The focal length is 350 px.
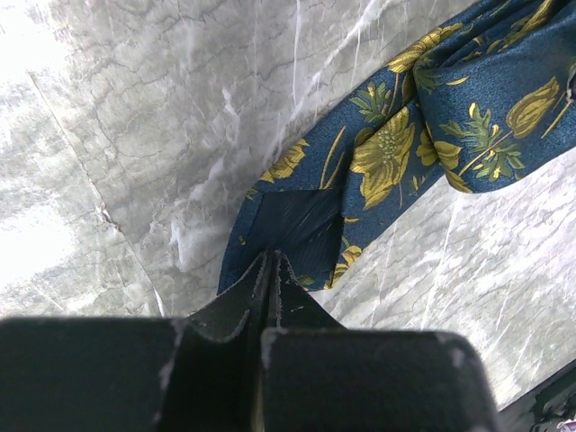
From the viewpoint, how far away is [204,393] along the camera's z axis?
0.045m

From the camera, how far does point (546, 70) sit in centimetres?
11.9

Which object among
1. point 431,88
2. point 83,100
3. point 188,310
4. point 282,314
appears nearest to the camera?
point 282,314

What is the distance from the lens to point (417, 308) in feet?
0.687

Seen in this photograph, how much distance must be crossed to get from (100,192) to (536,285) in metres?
0.288

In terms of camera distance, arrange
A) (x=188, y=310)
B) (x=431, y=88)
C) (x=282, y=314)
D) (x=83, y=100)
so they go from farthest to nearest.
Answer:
(x=188, y=310) > (x=431, y=88) > (x=83, y=100) > (x=282, y=314)

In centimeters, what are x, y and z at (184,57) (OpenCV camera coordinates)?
(-3.3, -5.1, 11.1)

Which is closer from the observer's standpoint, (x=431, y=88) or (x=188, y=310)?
(x=431, y=88)

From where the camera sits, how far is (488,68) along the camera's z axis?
4.56 inches

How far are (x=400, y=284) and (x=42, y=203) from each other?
0.169m

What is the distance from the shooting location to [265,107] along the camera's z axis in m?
0.128

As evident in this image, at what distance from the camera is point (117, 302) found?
13.5cm

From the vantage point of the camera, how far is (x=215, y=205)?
0.135 m

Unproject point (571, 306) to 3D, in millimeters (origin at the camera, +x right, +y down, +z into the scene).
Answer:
(238, 74, 292)

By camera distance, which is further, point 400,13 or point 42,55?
point 400,13

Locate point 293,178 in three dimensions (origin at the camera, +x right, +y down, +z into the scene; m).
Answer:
(0.003, -0.015, 0.134)

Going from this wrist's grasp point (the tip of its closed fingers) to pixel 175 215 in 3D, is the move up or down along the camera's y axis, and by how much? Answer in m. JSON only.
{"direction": "up", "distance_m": 0.019}

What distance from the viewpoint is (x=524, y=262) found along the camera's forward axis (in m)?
0.236

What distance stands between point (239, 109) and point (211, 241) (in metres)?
0.052

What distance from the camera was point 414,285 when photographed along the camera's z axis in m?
0.200

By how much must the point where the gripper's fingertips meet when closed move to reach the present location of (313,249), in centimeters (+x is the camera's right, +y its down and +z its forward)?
(1.7, -0.4, 0.2)

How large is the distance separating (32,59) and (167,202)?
0.185 feet

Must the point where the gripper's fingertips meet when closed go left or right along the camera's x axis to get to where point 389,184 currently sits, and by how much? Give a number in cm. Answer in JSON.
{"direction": "right", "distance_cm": 4.8}

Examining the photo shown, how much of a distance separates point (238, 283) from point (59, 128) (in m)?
0.072

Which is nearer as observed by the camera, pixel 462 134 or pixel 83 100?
pixel 83 100

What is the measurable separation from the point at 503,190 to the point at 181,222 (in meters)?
0.177

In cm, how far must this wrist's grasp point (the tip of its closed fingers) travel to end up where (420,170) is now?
7.4
